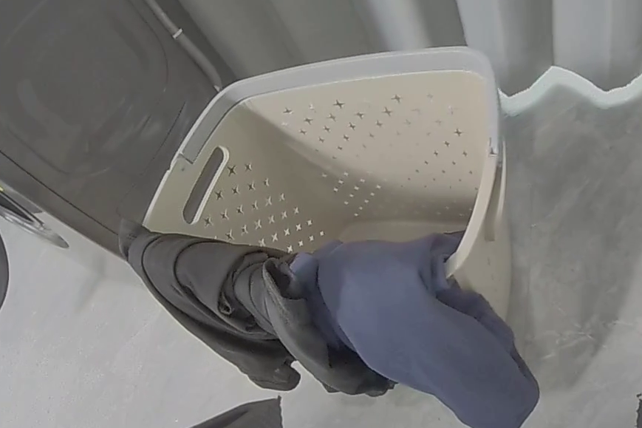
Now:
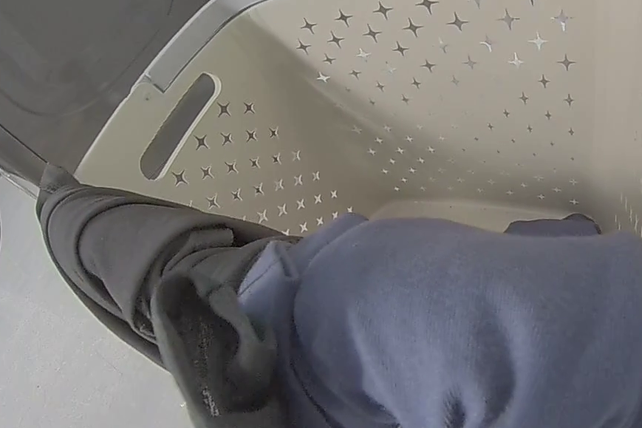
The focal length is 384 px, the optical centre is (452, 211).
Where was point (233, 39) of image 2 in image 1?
[235, 121]
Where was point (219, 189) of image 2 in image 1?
[232, 226]
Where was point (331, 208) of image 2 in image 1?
[308, 233]
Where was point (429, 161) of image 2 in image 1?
[378, 194]
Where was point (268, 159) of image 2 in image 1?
[263, 202]
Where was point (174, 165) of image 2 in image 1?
[203, 213]
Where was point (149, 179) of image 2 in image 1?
[188, 224]
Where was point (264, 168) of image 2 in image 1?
[261, 209]
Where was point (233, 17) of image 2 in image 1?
[233, 105]
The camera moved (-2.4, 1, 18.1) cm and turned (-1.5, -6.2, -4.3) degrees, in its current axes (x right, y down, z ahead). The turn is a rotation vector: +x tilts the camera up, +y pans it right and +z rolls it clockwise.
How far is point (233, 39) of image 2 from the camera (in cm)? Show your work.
Same point in image 1: (235, 121)
Lens distortion: too large to triangulate
Estimated depth ≈ 31.4 cm
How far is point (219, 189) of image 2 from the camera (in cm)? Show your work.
Same point in image 1: (232, 226)
Lens distortion: too large to triangulate
Estimated depth ≈ 33.2 cm
